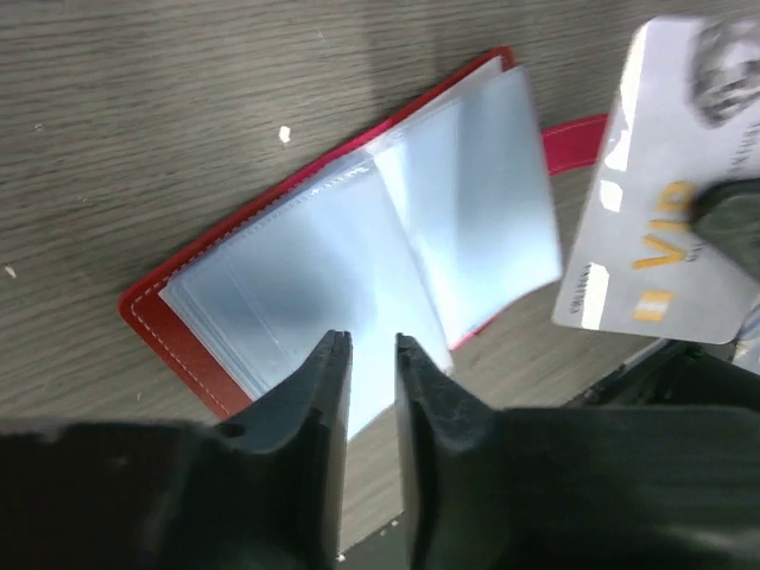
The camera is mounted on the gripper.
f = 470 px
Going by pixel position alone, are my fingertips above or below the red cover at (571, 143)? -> In the image, the fingertips are below the red cover at (571, 143).
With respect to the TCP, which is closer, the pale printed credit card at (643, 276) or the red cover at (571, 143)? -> It's the pale printed credit card.
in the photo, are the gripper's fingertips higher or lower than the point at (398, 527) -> In the photo, the gripper's fingertips appear higher than the point at (398, 527).
